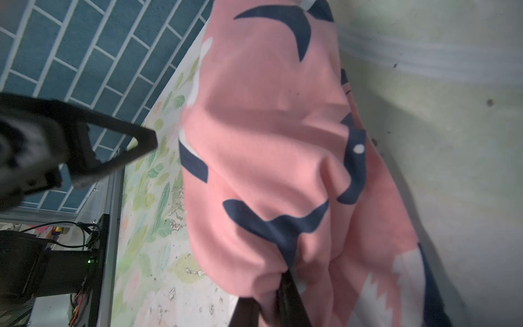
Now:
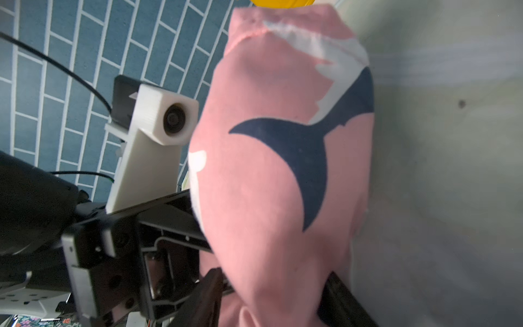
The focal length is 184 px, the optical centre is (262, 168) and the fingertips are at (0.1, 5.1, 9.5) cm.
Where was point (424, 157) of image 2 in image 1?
[450, 144]
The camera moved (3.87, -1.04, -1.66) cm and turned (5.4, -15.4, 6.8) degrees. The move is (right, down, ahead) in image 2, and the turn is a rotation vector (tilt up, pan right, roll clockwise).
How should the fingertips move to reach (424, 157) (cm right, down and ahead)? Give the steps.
Match in image 1: (450, 144)
Lens distortion: small
Without the rotation = (450, 144) rotated by (-5.4, 15.4, -6.8) degrees = (582, 120)
Disparity in x = 582 - 424 = 158 px
Pixels from centre = 582 - 262 = 320 px
Depth = (focal length * move right - pixels from centre * move ahead) / disparity = (184 * 3.87 - 320 * (-1.66)) / 158 = (712.08 - (-531.2)) / 158 = 1243.28 / 158 = 7.9 cm
Right of the camera = (x - centre x) * depth / focal length = (424 - 262) * 7.9 / 184 = 7.0 cm
Down from the camera = (y - centre y) * depth / focal length = (157 - 168) * 7.9 / 184 = -0.5 cm
From the fingertips = (right, down, depth) - fingertips = (7.0, -0.5, 7.9) - (0.1, 5.1, 9.5) = (6.9, -5.6, -1.6) cm
Is that point where the fingertips would close? no
